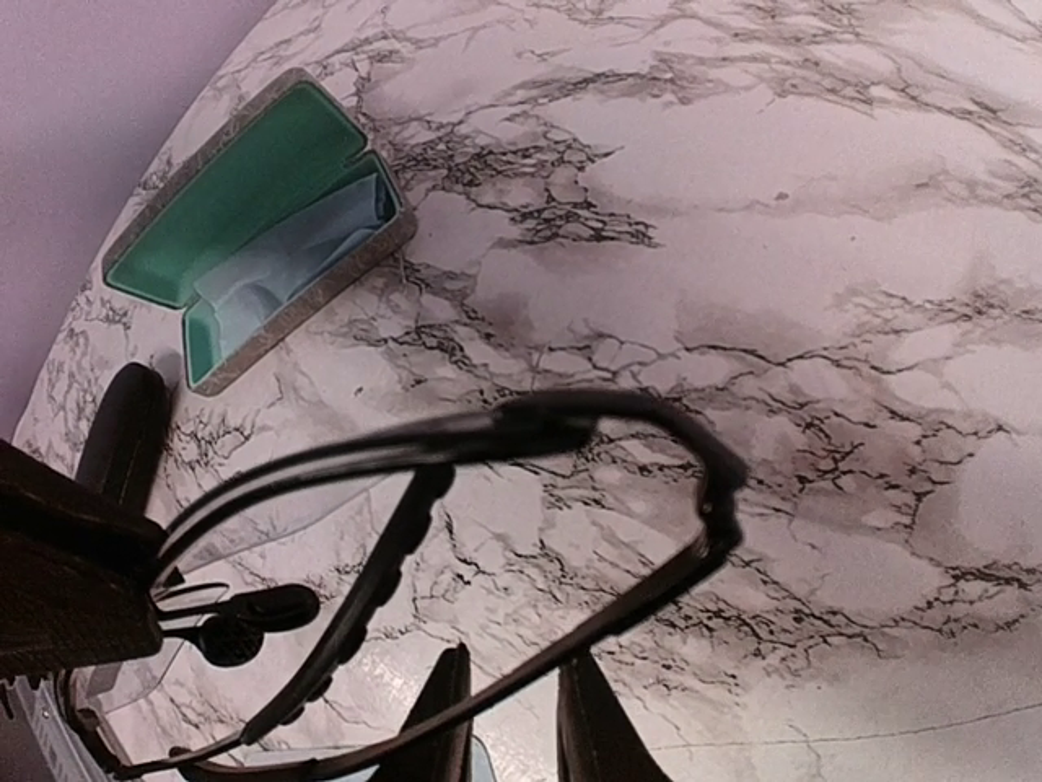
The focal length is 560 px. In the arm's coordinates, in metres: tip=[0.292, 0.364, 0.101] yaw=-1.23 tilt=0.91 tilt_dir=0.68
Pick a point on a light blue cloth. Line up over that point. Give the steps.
Light blue cloth: at (248, 289)
Where the gripper would land: (621, 638)
Gap right in the image ≈ -0.190 m
Gap up in the image ≈ 0.176 m
Image right, in the arm's axes = (cos(yaw), sin(yaw)) = (cos(-1.23), sin(-1.23)) = (0.334, -0.942)
Image up, in the arm's axes = (-sin(yaw), cos(yaw)) = (0.942, 0.334)
Move = gap right × image right + gap up × image up = -0.190 × (0.334, -0.942) + 0.176 × (0.942, 0.334) = (0.102, 0.238) m
Target = tip + move = (0.292, 0.364) + (0.102, 0.238) = (0.394, 0.602) m
Distance to move = √(0.102² + 0.238²) = 0.259 m
Already lined up (within 0.02 m)? 0.259 ≥ 0.02, so no
